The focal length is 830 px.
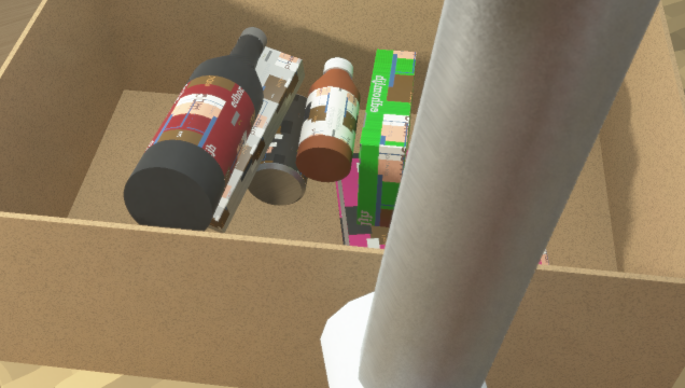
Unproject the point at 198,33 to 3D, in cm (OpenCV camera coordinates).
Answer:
(-16.9, -18.7, 97.0)

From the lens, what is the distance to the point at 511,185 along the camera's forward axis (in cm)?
34.7

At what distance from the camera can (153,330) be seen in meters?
0.713

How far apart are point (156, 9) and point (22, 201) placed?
28.7 centimetres

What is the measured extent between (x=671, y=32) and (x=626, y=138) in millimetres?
347

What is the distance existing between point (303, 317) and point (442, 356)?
245 mm

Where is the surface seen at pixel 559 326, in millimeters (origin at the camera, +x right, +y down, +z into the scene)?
(167, 101, 639)

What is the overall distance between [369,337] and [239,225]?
43.7 cm

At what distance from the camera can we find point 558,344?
658 millimetres

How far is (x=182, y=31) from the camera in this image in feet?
3.183

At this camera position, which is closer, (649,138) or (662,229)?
(662,229)

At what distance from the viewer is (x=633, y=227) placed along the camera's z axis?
2.691 ft

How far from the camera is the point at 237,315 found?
680mm

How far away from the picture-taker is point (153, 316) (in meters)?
0.696

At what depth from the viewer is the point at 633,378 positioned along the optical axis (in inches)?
26.84

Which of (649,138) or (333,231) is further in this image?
(333,231)

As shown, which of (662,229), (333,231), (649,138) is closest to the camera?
(662,229)
